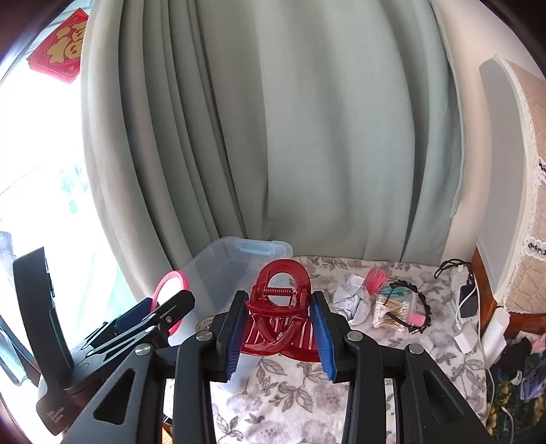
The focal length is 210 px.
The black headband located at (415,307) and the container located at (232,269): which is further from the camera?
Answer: Looking at the black headband located at (415,307) and the container located at (232,269), the one further back is the container.
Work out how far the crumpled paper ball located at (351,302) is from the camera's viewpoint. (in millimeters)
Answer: The depth of the crumpled paper ball located at (351,302) is 375 millimeters.
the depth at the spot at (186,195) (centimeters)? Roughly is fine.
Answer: In this image, the depth of the spot at (186,195) is roughly 45 centimeters.
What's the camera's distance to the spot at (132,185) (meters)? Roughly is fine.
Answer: In this image, the depth of the spot at (132,185) is roughly 0.29 meters.
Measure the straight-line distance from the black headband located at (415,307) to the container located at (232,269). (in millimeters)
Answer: Measured point to point, the black headband located at (415,307) and the container located at (232,269) are 439 millimeters apart.
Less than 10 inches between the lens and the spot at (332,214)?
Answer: No.
